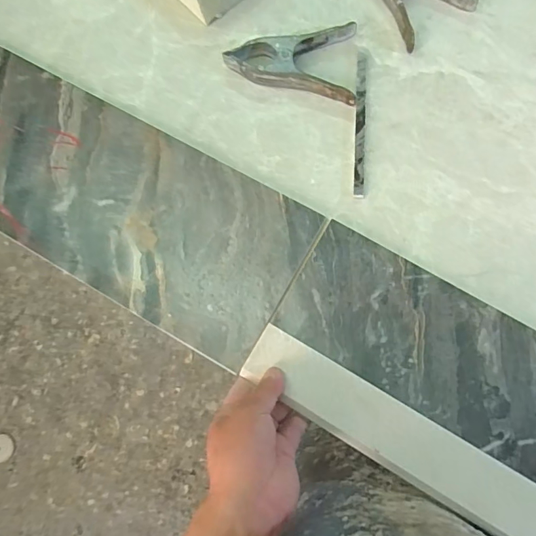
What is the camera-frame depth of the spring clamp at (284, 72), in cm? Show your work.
Opposite edges: (222, 54), (355, 103)
True span parallel to the image plane ≈ 17.4 cm
Span in pixels = √((355 - 222)² + (103 - 54)²) = 142 px
Focal length ≈ 430 px
Depth = focal length × true span / span in pixels = 430 × 17.4 / 142 = 52.7 cm
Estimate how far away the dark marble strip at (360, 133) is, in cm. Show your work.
Opposite edges: (362, 49), (357, 197)
True span parallel to the image plane ≈ 17.8 cm
Span in pixels = √((362 - 357)² + (197 - 49)²) = 148 px
Depth = focal length × true span / span in pixels = 430 × 17.8 / 148 = 51.7 cm
